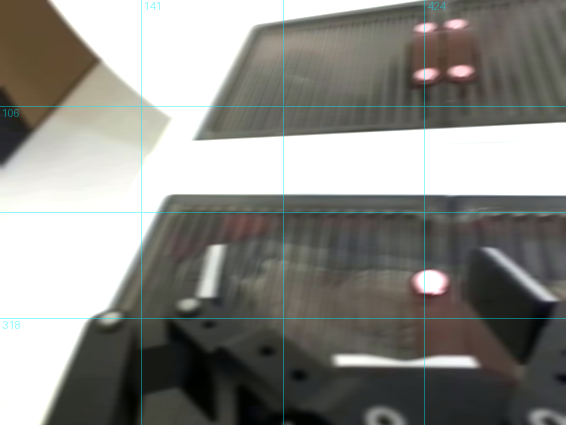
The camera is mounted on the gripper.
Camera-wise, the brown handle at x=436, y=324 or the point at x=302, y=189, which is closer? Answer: The brown handle at x=436, y=324 is closer to the camera.
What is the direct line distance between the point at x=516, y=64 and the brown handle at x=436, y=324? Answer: About 231 mm apart.
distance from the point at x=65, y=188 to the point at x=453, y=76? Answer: Around 821 mm.
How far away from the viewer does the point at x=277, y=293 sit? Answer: That's 246 mm.
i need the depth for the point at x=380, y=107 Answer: It's roughly 339 mm from the lens.
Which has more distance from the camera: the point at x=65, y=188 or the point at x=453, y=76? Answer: It's the point at x=65, y=188.
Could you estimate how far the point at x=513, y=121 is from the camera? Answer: Around 293 mm.
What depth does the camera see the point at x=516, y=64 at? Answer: It's 336 mm away.
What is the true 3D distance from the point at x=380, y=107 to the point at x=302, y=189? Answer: Around 99 mm.
